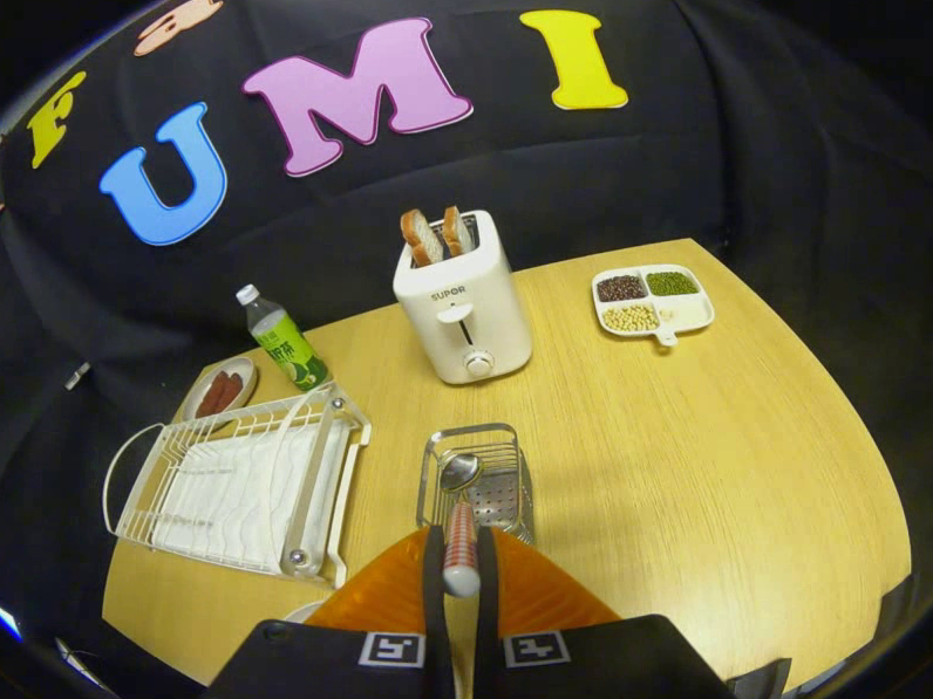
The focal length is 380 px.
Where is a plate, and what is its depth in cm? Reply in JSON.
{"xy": [238, 364], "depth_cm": 67.4}
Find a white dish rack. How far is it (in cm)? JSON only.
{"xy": [244, 479], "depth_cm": 44.7}
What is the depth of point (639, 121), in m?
0.492
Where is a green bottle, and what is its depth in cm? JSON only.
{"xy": [270, 323], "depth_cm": 46.8}
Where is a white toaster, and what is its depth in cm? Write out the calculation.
Pixel: (457, 294)
Edges: (410, 319), (512, 283)
Span in the image = √((512 - 410)² + (319 - 283)²) = 108 px
Actual span ≈ 11.4 cm
Depth = focal length × actual span / span in the image = 380 × 11.4 / 108 = 40.1 cm
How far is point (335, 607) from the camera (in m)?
0.081
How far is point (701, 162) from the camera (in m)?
0.546
